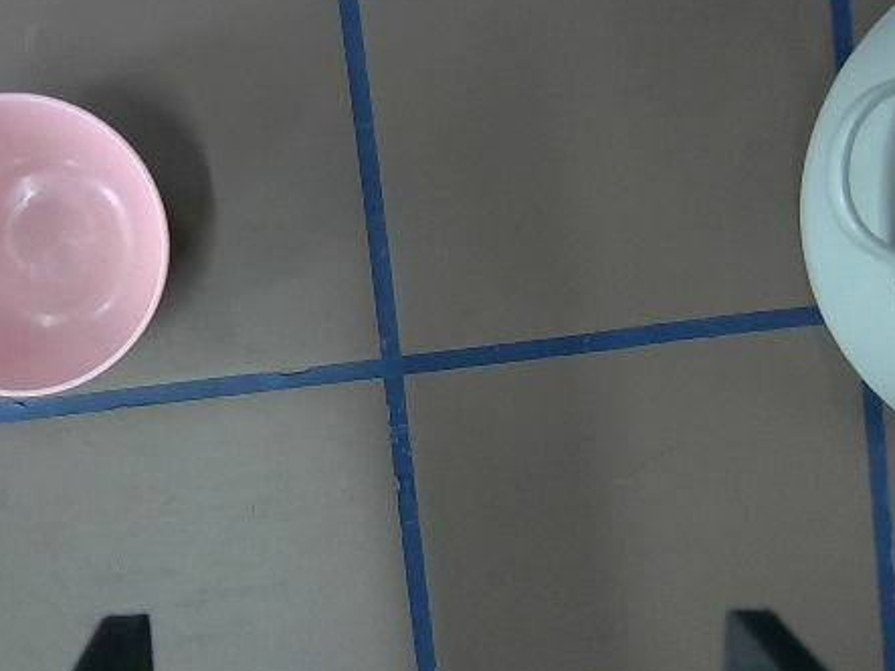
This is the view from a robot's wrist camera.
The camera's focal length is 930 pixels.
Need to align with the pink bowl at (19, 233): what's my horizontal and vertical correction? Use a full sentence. Aiming the tool tip at the pink bowl at (19, 233) without moving forward requires 18.1 cm to the left and 5.7 cm up.
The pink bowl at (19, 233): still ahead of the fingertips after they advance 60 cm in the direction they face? no
